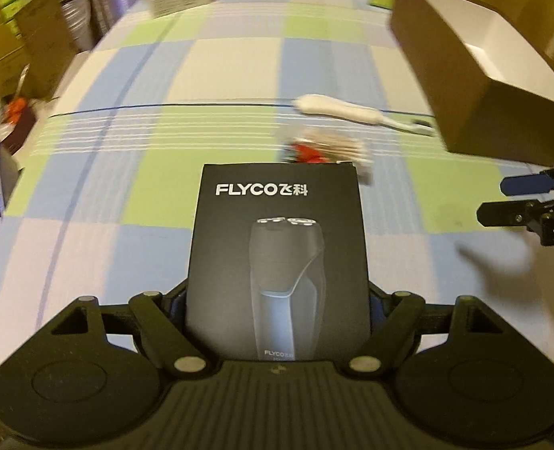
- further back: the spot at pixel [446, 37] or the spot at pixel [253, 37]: the spot at pixel [253, 37]
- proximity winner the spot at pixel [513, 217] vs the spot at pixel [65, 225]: the spot at pixel [513, 217]
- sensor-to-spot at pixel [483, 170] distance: 12.1 inches
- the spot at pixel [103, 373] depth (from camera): 2.1 inches
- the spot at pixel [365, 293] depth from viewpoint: 4.5 inches
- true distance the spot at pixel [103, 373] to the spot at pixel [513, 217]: 8.9 inches
